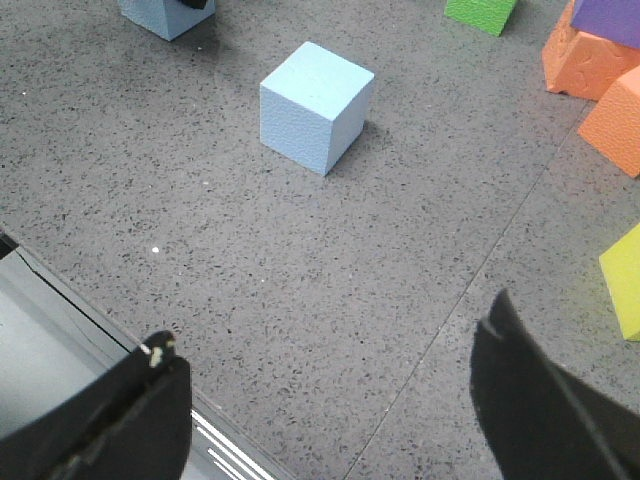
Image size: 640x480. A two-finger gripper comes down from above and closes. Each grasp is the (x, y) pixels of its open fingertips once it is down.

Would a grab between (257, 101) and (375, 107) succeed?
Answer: Yes

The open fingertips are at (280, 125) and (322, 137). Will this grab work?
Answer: No

